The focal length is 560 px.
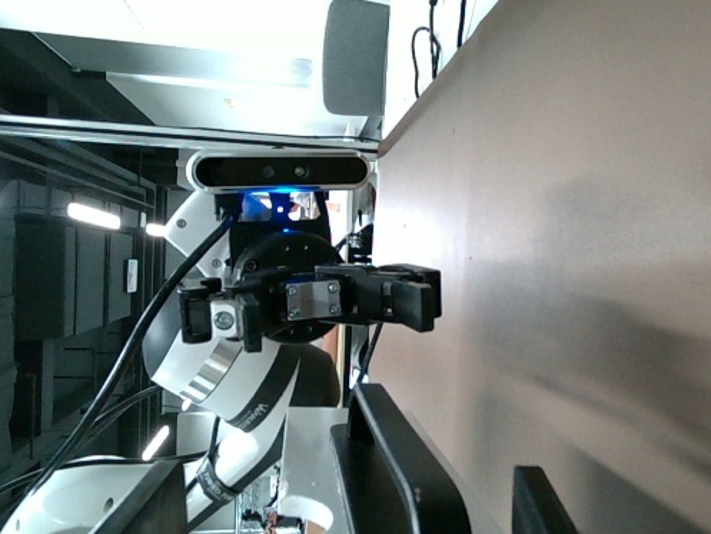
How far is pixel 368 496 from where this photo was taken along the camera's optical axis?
194mm

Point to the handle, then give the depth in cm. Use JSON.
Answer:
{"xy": [408, 503], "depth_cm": 15.0}

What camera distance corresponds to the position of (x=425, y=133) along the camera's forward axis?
859mm

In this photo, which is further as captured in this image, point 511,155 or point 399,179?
point 399,179

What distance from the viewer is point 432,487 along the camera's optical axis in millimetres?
153

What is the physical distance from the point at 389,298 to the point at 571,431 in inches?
6.50

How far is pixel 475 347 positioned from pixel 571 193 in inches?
9.31

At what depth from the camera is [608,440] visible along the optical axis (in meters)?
0.317

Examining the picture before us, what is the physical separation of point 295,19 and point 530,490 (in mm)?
3121

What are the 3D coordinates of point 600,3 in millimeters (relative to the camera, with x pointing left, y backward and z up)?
(-159, -350, 171)

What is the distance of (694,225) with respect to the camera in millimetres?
253

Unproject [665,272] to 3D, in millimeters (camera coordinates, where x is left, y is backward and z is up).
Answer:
(-159, -273, -3)

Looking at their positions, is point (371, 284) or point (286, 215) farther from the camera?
point (286, 215)

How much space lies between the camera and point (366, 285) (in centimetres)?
32.1

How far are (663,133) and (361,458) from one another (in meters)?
0.224

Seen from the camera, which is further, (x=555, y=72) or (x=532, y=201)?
(x=532, y=201)

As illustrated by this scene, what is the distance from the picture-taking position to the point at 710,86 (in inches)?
9.72

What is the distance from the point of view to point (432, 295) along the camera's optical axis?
0.293 m
